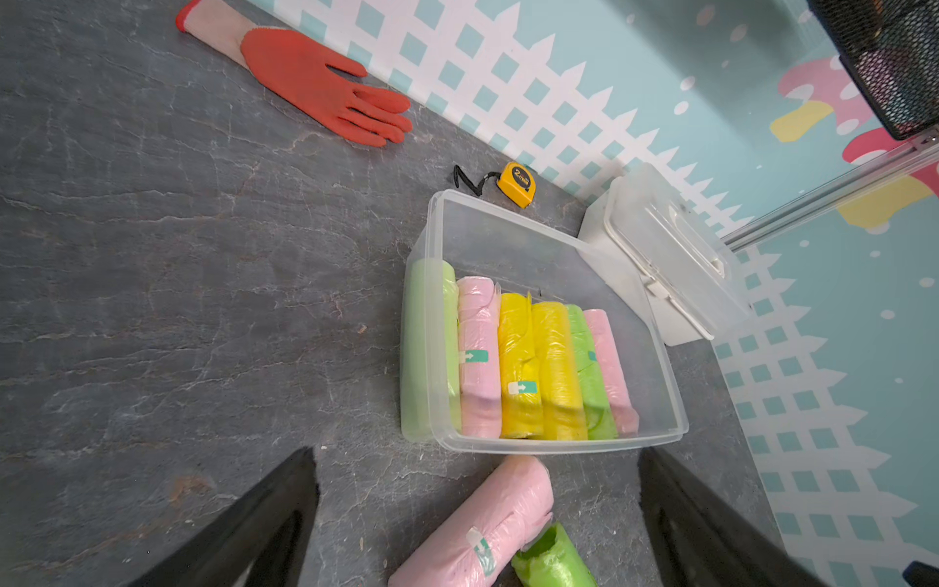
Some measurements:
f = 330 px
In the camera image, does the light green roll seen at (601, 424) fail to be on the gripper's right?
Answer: no
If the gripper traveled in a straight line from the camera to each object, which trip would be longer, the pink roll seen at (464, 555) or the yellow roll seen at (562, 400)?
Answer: the yellow roll
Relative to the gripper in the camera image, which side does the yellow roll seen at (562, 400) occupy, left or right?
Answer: right
